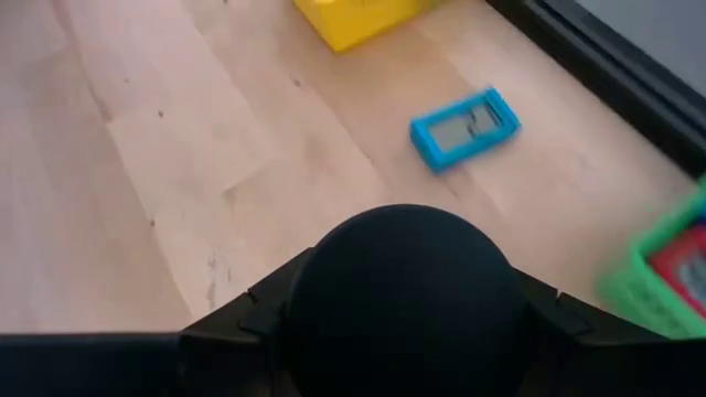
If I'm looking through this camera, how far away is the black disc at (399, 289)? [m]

0.072

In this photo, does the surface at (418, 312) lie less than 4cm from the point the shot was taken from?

Nope

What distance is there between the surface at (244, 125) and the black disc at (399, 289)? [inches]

8.2

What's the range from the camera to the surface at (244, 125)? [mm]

249

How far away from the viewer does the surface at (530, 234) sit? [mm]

213

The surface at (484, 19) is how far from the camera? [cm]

27.8

